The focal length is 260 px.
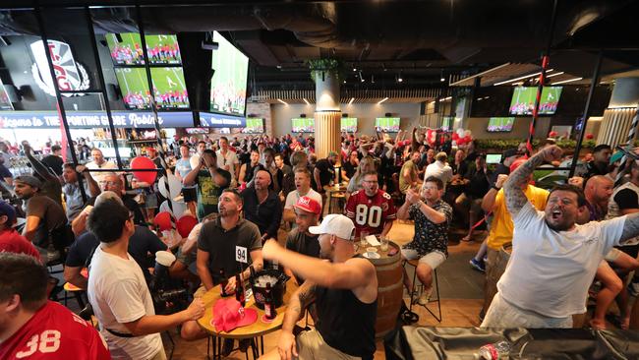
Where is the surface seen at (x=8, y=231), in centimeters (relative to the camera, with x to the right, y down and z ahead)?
(-282, 47, 233)

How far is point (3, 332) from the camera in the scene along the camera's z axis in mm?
1199

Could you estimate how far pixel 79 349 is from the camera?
126 cm

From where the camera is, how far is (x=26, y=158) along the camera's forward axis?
8.76 metres

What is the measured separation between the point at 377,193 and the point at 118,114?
15.1 ft

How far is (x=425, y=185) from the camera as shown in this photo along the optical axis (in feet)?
10.7

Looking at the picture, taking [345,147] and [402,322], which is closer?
[402,322]

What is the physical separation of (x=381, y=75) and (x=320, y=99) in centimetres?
678

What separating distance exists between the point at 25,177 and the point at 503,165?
6824 millimetres

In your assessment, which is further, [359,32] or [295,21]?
[359,32]

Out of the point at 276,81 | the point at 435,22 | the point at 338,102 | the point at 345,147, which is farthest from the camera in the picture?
the point at 276,81

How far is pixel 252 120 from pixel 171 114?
1390 cm

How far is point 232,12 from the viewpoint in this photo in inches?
127

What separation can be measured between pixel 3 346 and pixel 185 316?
88 cm

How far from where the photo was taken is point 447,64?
29.8ft

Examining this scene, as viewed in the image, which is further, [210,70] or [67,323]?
[210,70]

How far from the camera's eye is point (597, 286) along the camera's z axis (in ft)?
11.8

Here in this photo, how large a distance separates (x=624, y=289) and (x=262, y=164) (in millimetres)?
5602

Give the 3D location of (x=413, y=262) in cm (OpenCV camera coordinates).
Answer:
(123, 107, 336)

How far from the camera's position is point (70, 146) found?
2977 mm

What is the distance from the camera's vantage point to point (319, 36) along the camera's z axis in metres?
3.75

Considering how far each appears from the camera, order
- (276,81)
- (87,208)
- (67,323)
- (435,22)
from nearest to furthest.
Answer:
(67,323) → (87,208) → (435,22) → (276,81)

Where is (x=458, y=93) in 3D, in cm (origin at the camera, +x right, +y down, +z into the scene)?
(674, -417, 1246)
